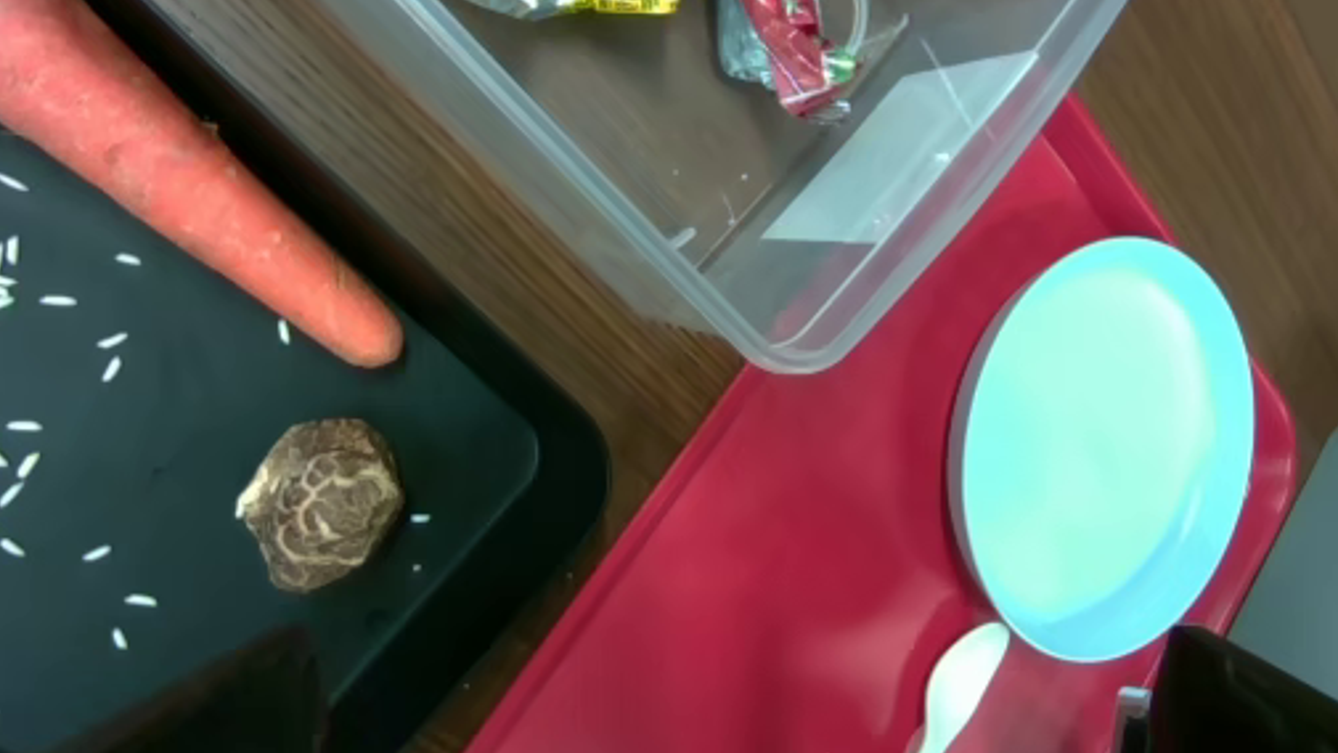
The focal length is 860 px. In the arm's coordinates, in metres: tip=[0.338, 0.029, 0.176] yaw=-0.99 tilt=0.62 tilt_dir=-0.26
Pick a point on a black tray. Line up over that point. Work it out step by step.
Black tray: at (494, 438)
Going straight down, the gripper lands at: (455, 444)
Gap right in the image ~ 0.011 m
Gap up in the image ~ 0.001 m
Image right, in the arm's axes = (cos(yaw), sin(yaw)) = (cos(-0.99), sin(-0.99)) = (0.549, -0.836)
Image up, in the arm's axes = (-sin(yaw), cos(yaw)) = (0.836, 0.549)
Move = gap right * image right + gap up * image up = 0.011 * (0.549, -0.836) + 0.001 * (0.836, 0.549) = (0.007, -0.009) m
New position = tip + move = (0.338, 0.029) + (0.007, -0.009) = (0.345, 0.020) m
Length of the move = sqrt(0.007**2 + (-0.009)**2) = 0.011 m
Already lined up (within 0.02 m)? 0.011 < 0.02, so yes
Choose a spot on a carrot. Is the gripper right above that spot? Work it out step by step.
Carrot: at (6, 41)
Going straight down, the gripper lands at: (455, 444)
Gap right in the image ~ -0.095 m
Gap up in the image ~ 0.096 m
Image right, in the arm's axes = (cos(yaw), sin(yaw)) = (cos(-0.99), sin(-0.99)) = (0.549, -0.836)
Image up, in the arm's axes = (-sin(yaw), cos(yaw)) = (0.836, 0.549)
Move = gap right * image right + gap up * image up = -0.095 * (0.549, -0.836) + 0.096 * (0.836, 0.549) = (0.028, 0.132) m
New position = tip + move = (0.338, 0.029) + (0.028, 0.132) = (0.366, 0.161) m
Length of the move = sqrt(0.028**2 + 0.132**2) = 0.135 m
Lined up (within 0.02 m)? 0.135 >= 0.02, so no
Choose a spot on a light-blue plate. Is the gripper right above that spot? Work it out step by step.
Light-blue plate: at (1106, 406)
Going straight down, the gripper lands at: (455, 444)
Gap right in the image ~ 0.286 m
Gap up in the image ~ -0.001 m
Image right, in the arm's axes = (cos(yaw), sin(yaw)) = (cos(-0.99), sin(-0.99)) = (0.549, -0.836)
Image up, in the arm's axes = (-sin(yaw), cos(yaw)) = (0.836, 0.549)
Move = gap right * image right + gap up * image up = 0.286 * (0.549, -0.836) + (-0.001) * (0.836, 0.549) = (0.156, -0.240) m
New position = tip + move = (0.338, 0.029) + (0.156, -0.240) = (0.494, -0.211) m
Length of the move = sqrt(0.156**2 + (-0.240)**2) = 0.286 m
Lined up (within 0.02 m)? 0.286 >= 0.02, so no
